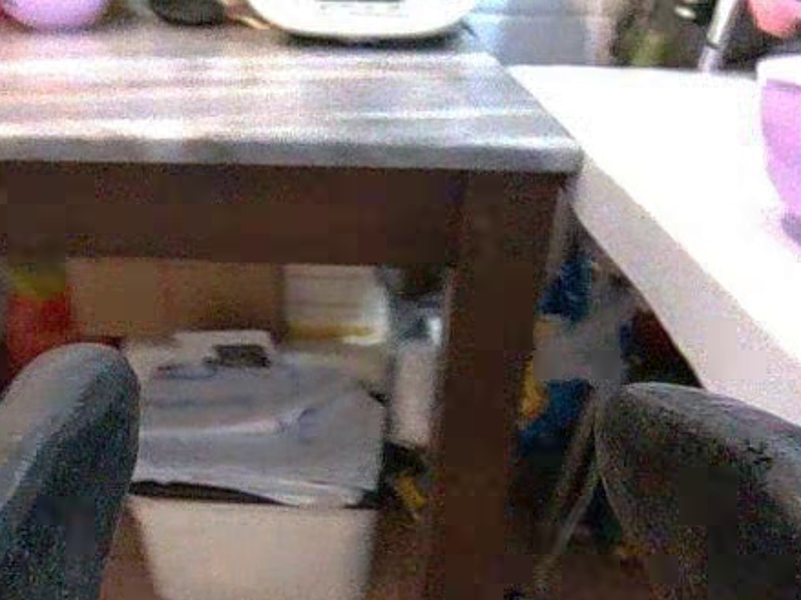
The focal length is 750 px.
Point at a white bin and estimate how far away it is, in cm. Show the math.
Position in the image: (265, 531)
Opposite edges: (140, 549), (371, 563)
Size in the image = √((371 - 140)² + (563 - 549)²) = 231 px
Physical size ≈ 30.4 cm
Distance from the camera = focal length × physical size / size in the image = 750 × 30.4 / 231 = 98.7 cm
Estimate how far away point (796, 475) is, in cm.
7.0
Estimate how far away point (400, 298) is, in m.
1.152
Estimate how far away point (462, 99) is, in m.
0.556
